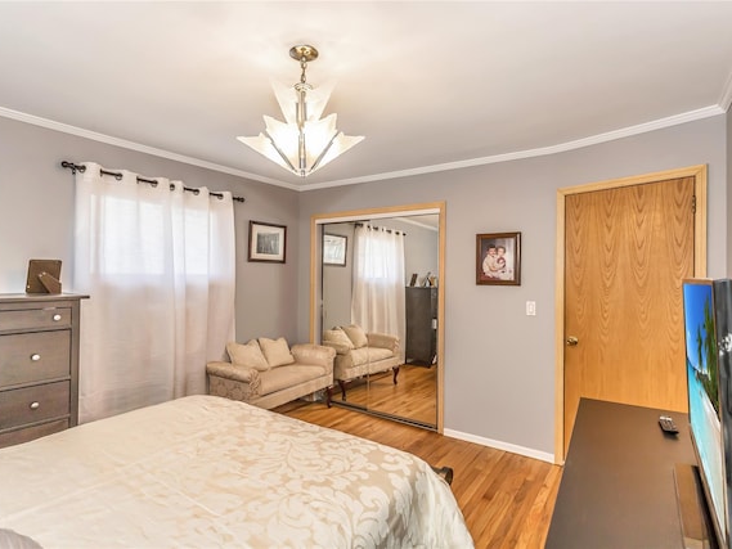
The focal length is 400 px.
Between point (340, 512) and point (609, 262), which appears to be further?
point (609, 262)

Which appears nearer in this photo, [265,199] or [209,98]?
[209,98]

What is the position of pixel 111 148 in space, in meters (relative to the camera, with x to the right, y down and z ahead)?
(-2.00, -0.99, 3.05)

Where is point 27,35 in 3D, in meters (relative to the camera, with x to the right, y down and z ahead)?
(-1.50, -1.06, 1.71)

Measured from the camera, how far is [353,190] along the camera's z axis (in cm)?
431

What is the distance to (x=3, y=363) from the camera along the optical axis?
6.91 feet

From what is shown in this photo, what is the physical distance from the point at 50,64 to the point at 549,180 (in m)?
3.32

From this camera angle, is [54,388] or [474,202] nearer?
[54,388]

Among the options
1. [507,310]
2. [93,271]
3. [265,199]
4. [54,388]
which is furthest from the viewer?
[265,199]

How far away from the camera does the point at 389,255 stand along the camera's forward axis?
409cm

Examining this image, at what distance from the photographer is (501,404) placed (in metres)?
3.43

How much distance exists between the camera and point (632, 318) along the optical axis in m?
2.85

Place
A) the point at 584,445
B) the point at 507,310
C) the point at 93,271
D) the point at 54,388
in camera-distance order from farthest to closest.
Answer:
1. the point at 507,310
2. the point at 93,271
3. the point at 54,388
4. the point at 584,445

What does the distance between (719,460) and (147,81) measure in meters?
2.71

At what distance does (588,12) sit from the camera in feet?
5.21

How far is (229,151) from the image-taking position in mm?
3368

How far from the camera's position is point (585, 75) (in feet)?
6.85

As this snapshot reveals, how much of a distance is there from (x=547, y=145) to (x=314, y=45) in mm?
2153

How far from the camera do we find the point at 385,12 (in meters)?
1.57

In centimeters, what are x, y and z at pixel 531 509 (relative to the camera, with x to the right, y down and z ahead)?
(104, 147, 253)

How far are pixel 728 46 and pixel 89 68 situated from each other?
3047 millimetres

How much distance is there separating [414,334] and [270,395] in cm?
148

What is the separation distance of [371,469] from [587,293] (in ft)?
7.54
